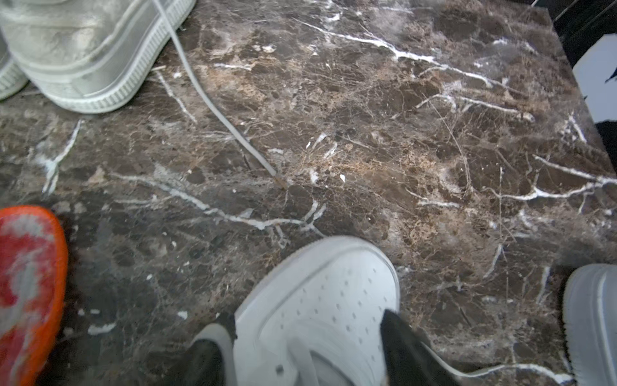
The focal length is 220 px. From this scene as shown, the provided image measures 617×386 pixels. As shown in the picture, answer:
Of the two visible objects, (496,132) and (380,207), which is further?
(496,132)

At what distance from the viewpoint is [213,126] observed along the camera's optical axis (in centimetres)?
22.5

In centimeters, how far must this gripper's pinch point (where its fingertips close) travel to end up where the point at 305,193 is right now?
13.4

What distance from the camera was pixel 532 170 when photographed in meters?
0.262

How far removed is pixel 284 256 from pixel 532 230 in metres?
0.272

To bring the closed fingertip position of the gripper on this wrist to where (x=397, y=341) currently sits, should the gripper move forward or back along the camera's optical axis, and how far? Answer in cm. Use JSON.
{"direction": "back", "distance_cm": 1.8}

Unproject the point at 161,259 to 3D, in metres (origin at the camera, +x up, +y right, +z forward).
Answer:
(-0.048, -0.122, 0.183)

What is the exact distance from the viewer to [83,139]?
205 mm

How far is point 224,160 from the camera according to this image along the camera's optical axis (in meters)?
0.216

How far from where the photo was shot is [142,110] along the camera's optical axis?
0.724 feet

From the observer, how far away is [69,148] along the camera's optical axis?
201 mm

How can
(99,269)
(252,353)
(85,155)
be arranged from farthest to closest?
(85,155) > (99,269) > (252,353)

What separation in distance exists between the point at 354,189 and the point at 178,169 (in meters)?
0.175

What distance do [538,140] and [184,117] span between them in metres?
0.429

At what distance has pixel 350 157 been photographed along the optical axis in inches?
9.26

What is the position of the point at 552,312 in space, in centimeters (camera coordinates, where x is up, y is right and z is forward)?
(-10.5, 24.5, 21.3)

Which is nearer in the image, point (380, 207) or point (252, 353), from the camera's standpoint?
point (252, 353)

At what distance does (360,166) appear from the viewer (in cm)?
23.4

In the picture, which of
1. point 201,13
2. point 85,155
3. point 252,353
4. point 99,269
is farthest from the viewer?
point 201,13

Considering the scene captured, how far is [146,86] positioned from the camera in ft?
0.751

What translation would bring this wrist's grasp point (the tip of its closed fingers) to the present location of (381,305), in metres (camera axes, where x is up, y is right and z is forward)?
(-0.013, 0.048, 0.043)

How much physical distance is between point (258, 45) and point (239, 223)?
0.679 feet

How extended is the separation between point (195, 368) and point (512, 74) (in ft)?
1.516

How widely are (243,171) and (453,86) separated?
29.2cm

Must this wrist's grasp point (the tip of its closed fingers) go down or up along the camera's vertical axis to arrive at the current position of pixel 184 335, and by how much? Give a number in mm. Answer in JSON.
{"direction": "down", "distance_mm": 50}

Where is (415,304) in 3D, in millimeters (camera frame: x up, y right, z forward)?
(-90, 101, 199)

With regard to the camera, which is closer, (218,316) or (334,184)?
(218,316)
